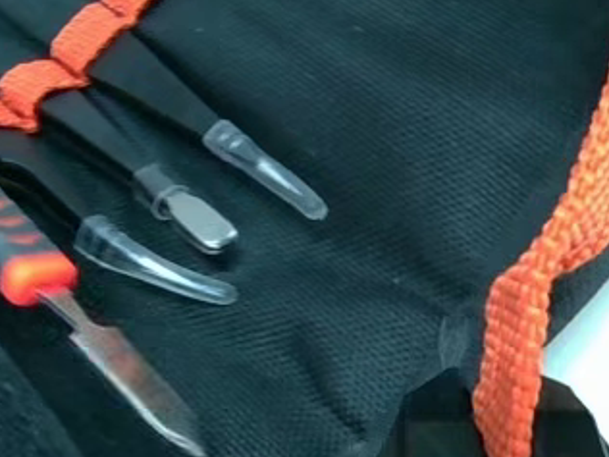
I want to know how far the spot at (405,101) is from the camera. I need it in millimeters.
126 mm

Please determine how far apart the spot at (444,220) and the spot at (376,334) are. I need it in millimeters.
20 mm

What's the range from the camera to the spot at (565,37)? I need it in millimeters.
126 mm

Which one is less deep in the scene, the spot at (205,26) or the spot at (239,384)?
the spot at (239,384)

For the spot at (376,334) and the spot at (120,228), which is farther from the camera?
the spot at (120,228)

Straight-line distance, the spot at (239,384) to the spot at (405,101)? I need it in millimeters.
53 mm

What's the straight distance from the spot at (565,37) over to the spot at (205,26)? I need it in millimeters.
65 mm

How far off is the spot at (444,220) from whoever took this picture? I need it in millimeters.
114 mm

